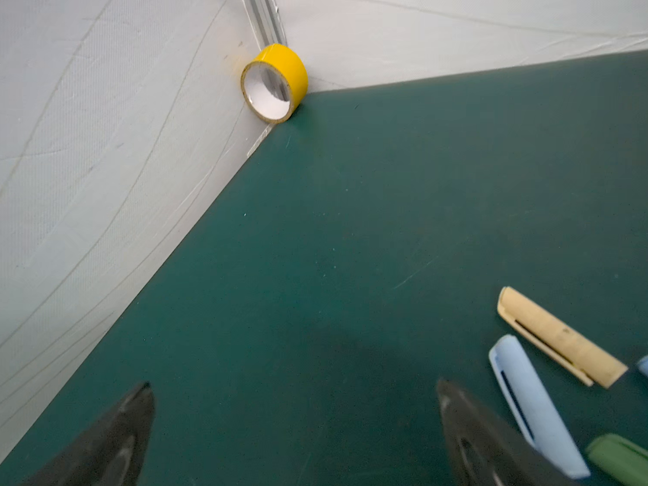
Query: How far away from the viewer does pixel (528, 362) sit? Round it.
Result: Roughly 16cm.
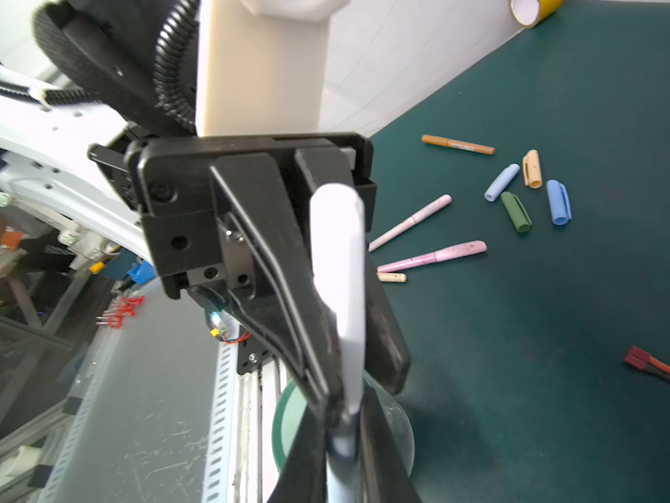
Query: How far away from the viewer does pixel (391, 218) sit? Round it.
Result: Roughly 45cm.
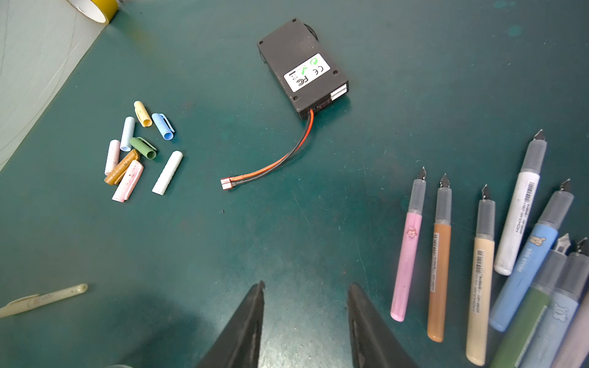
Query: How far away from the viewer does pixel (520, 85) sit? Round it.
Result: Roughly 20cm.
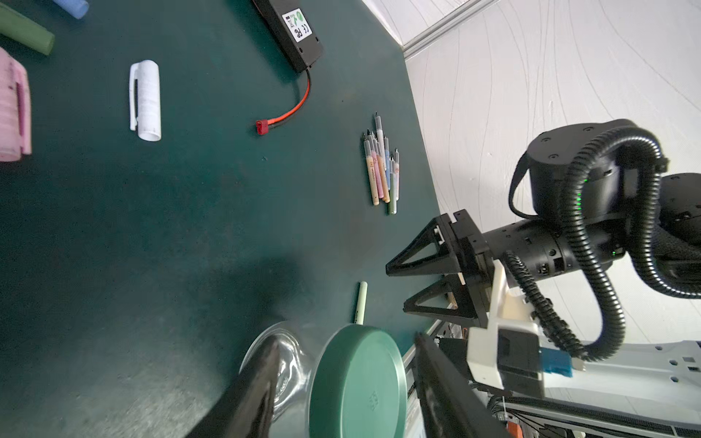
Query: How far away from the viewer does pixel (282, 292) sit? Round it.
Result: Roughly 25cm.
